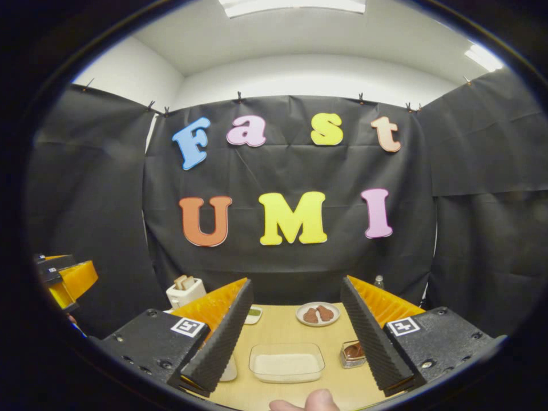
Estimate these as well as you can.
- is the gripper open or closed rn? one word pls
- Open
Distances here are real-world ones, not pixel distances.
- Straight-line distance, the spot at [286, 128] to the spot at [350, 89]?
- 0.726 m
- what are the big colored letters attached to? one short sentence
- The letters are on the black curtain behind the table.
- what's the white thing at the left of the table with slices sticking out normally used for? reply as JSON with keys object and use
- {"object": "toaster", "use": "toasting bread"}
